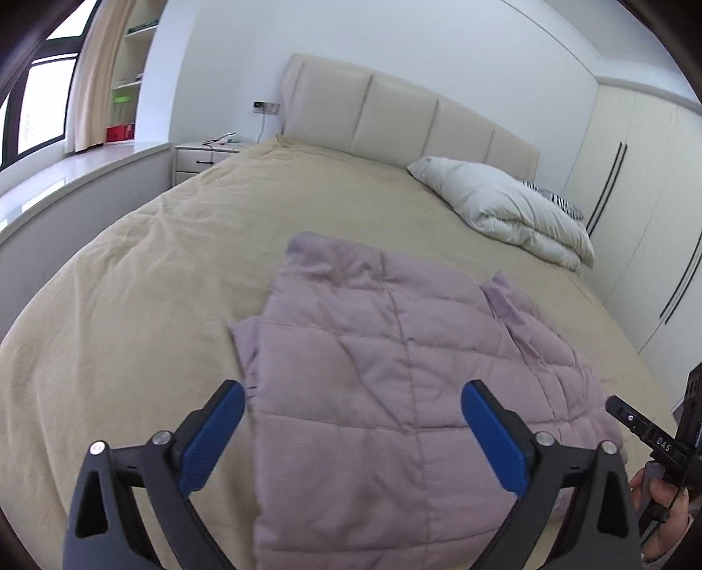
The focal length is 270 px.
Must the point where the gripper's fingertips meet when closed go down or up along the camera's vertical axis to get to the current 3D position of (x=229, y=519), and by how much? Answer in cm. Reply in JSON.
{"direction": "down", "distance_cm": 10.2}

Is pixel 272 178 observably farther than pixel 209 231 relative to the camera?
Yes

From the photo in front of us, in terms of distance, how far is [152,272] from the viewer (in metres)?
0.266

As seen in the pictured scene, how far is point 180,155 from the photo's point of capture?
1.181 metres

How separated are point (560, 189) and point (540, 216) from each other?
56.94 inches

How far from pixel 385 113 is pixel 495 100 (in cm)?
84.9

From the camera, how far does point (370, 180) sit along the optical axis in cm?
101.6

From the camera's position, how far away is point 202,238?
0.355 meters

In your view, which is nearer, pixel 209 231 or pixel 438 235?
pixel 209 231

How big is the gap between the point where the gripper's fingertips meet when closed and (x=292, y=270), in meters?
0.158

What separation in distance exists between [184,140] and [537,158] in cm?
252.0

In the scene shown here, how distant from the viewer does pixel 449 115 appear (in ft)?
4.255

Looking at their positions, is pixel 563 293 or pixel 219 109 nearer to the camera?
pixel 563 293

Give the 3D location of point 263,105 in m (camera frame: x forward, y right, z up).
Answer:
(1.345, -0.582, 1.302)

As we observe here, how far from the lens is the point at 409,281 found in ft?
0.924

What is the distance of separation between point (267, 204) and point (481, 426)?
21.90 inches

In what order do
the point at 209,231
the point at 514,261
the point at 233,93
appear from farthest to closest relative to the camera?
the point at 233,93 > the point at 514,261 > the point at 209,231

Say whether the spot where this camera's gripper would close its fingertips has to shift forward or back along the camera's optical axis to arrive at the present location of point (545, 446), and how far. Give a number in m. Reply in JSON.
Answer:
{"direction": "back", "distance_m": 0.074}

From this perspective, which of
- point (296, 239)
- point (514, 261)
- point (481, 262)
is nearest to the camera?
point (296, 239)

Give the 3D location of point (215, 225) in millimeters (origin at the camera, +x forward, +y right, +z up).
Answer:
(396, -227, 129)

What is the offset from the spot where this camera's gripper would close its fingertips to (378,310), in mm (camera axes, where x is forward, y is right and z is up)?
(106, 24, 28)

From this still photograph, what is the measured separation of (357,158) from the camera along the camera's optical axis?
1.385m

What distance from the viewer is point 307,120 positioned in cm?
133.0

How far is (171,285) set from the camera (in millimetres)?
262

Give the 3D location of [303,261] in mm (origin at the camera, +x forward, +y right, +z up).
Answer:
(271, -49, 42)

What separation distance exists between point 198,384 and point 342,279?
0.544 feet

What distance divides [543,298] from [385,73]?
1.554 metres
